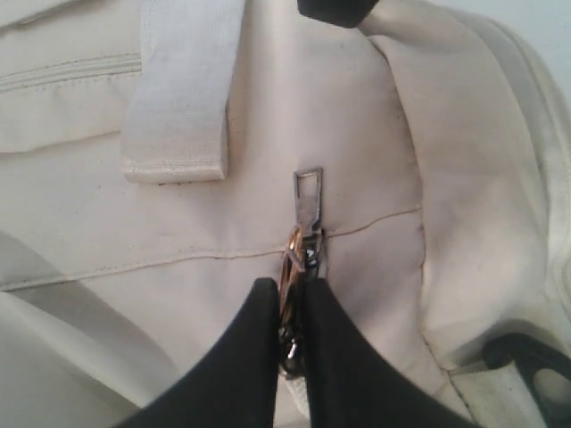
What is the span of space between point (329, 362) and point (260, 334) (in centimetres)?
1.6

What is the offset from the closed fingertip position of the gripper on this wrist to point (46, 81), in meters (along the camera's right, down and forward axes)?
(-0.138, -0.097, 0.136)

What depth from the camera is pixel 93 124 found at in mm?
246

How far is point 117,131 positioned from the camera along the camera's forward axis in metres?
0.244

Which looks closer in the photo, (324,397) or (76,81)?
(324,397)

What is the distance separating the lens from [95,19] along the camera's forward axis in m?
0.259

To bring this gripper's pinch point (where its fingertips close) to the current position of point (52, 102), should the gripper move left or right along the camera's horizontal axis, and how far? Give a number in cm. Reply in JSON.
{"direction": "left", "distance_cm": 13.4}

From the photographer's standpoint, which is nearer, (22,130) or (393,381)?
(393,381)

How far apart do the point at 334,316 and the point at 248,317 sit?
0.018m

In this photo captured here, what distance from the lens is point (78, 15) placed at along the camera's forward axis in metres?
0.263

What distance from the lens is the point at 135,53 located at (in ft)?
0.807

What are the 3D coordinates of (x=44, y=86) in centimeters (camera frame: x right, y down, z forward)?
(-13.8, -6.2, 25.5)

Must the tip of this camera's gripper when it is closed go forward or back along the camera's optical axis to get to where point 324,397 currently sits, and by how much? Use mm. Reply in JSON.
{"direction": "back", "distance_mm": 50}

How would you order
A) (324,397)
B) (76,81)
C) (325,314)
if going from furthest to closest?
(76,81) → (325,314) → (324,397)

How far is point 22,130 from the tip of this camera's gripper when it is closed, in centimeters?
21.1

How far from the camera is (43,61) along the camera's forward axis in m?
0.259

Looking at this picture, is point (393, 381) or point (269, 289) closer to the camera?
point (393, 381)

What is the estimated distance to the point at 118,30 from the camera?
9.94 inches

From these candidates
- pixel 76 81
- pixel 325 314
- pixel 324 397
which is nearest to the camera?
pixel 324 397

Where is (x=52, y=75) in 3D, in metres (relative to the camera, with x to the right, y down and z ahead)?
(-0.134, -0.068, 0.255)

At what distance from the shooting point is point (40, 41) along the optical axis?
26.3cm

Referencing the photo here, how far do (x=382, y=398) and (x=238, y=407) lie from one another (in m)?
0.021

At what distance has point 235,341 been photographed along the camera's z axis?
0.085m

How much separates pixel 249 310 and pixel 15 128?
0.223 meters

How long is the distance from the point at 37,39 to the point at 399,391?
0.930 feet

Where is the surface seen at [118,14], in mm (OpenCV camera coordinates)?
(-96, -104, 256)
